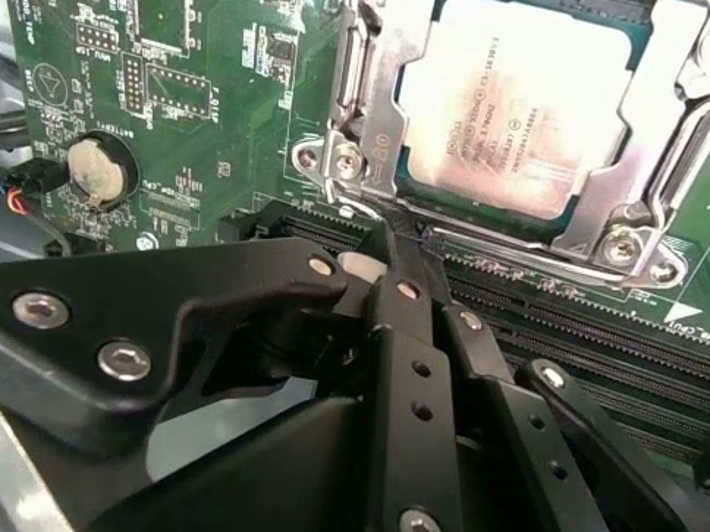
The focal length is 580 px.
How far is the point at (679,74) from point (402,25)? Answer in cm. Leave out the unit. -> 5.7
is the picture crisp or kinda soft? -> a bit soft and grainy
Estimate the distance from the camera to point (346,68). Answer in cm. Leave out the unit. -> 13.6
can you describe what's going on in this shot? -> a black gripper reaches in from the bottom over a green circuit board. its fingertips are by a metal bracket that frames a big shiny chip, with long black slots running alongside. a round silver battery sits off to the left.
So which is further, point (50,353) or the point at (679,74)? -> point at (679,74)
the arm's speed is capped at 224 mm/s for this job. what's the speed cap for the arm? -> 224 mm/s
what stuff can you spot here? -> circuit board, processor in a metal bracket, coin battery, black slots, wires, black gripper
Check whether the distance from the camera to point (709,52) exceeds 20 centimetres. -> no
